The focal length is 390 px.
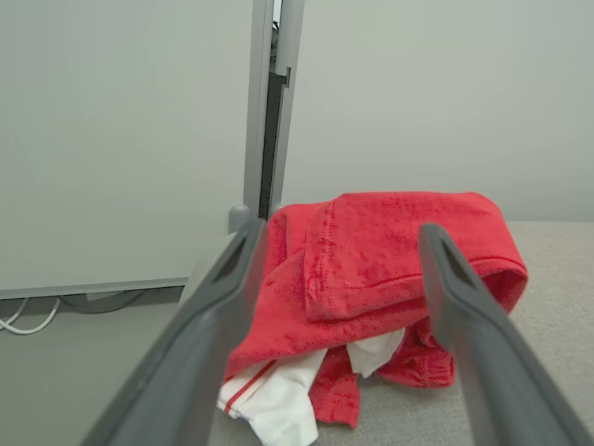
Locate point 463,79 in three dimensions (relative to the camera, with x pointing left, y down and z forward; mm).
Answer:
(-316, -276, 698)

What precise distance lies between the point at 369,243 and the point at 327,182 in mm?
538

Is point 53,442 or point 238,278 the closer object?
point 238,278

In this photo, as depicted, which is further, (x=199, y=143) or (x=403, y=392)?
(x=199, y=143)

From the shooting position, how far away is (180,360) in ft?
0.227

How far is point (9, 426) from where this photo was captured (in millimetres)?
605

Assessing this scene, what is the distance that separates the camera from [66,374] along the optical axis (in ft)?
2.272

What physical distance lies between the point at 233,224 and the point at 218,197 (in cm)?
6.1

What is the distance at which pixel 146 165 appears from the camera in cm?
67.2

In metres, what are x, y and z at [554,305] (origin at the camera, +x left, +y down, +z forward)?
(-0.244, 0.079, 0.339)

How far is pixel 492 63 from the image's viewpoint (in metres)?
0.690

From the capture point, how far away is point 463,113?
0.737m

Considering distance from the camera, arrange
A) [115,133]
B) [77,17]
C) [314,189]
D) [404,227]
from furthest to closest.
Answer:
[314,189] > [115,133] > [77,17] > [404,227]

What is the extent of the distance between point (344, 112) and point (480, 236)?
1.755 feet

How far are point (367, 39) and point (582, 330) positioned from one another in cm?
53.5

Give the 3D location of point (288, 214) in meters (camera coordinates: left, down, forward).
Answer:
(0.007, -0.007, 0.315)

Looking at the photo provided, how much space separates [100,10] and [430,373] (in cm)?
61.2

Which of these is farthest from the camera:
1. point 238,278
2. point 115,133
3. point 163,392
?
point 115,133

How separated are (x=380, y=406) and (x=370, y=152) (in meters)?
0.568

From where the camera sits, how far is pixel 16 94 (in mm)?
583

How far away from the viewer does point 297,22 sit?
604 mm

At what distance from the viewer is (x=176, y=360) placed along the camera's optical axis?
0.069 metres
